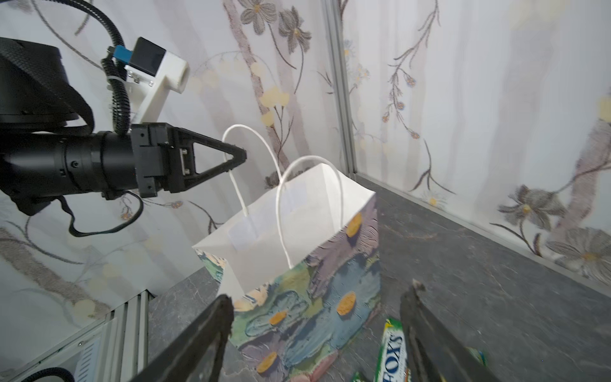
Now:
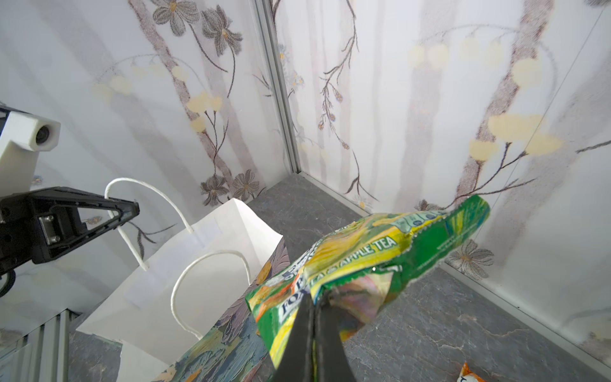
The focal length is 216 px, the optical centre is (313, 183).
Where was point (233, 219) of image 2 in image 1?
[319, 188]
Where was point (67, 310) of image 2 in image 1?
[146, 291]
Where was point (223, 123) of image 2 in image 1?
[289, 118]
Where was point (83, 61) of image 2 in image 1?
[185, 56]
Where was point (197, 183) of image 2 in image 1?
[262, 177]
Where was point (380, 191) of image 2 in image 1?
[459, 182]
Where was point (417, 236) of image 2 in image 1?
moved
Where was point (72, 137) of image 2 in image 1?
hidden
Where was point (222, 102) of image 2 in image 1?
[289, 98]
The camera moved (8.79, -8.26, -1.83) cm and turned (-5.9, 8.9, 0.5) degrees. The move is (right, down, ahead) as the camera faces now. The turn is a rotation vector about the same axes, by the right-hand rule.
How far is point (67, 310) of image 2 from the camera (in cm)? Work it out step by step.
In image 1: (146, 291)
Lens distortion: small, but non-square pixels can throw off triangulation
Estimated depth ≈ 54.1 cm
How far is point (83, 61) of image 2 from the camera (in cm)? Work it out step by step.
In image 1: (185, 56)
Lens distortion: small, but non-square pixels can throw off triangulation
Estimated depth ≈ 40.5 cm
